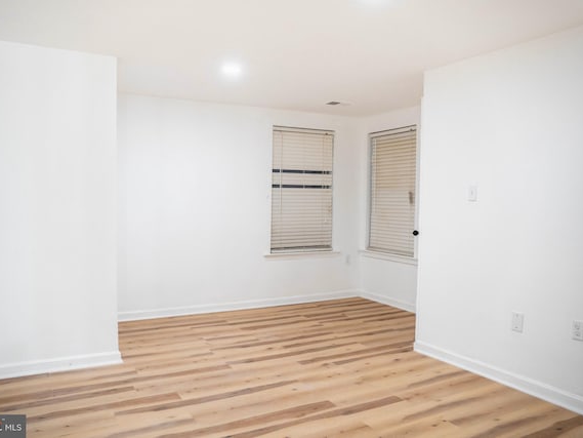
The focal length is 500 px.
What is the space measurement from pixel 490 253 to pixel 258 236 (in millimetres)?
2878

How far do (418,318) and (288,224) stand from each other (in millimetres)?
2322

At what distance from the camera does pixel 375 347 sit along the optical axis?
4.36m

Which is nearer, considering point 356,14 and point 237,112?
point 356,14

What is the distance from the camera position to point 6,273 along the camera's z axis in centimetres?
343

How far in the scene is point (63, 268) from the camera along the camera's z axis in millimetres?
3610

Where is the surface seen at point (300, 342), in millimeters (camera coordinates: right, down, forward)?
(82, 1110, 4490)

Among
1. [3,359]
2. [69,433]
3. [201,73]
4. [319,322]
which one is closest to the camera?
[69,433]

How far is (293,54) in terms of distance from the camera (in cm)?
365

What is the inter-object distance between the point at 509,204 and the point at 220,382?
2.37m

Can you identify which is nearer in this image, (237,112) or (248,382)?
(248,382)

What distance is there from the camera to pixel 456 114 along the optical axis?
3859 mm

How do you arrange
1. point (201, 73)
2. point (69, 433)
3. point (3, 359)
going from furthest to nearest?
point (201, 73) > point (3, 359) > point (69, 433)

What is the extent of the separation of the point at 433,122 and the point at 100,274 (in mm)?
2881

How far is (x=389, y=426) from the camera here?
285cm

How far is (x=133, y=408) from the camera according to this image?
3.00 metres

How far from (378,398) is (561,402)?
1138mm

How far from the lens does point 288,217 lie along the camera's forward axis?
6094mm

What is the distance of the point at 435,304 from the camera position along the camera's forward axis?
4.05 meters

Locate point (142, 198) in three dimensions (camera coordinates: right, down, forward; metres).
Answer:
(-1.56, -0.22, 5.19)

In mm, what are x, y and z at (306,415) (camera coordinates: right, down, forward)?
(91, 1168, 2953)

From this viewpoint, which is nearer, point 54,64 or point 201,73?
point 54,64

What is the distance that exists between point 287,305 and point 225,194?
154 centimetres
